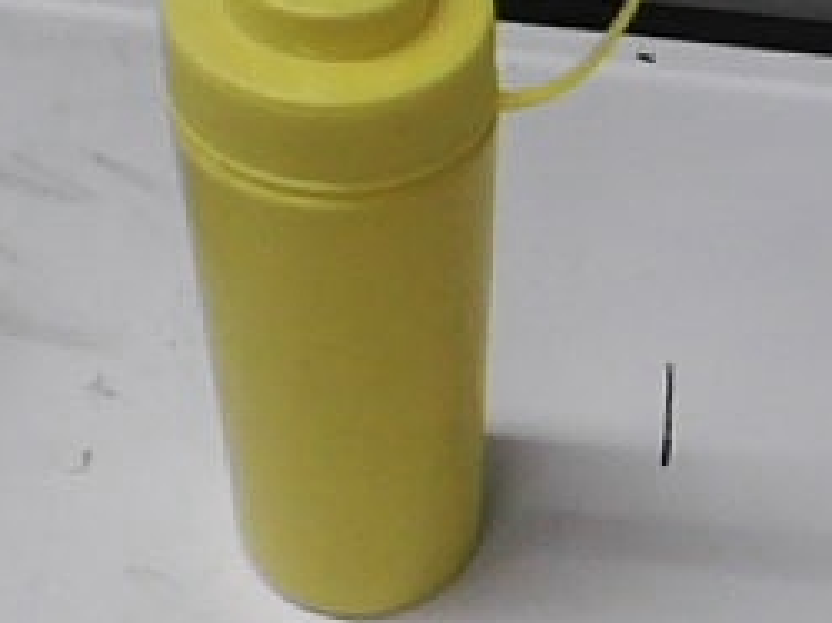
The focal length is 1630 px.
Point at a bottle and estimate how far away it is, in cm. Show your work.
Location: (331, 64)
Endpoints: (192, 212), (490, 187)
Size in the image = sqrt((490 - 192)^2 + (212 - 187)^2) = 299 px
Real size ≈ 5.7 cm
Distance from the camera = focal length * real size / size in the image = 1630 * 5.7 / 299 = 31.1 cm
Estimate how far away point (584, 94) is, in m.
0.542
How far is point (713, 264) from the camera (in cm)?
50.2
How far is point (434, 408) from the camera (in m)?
0.360
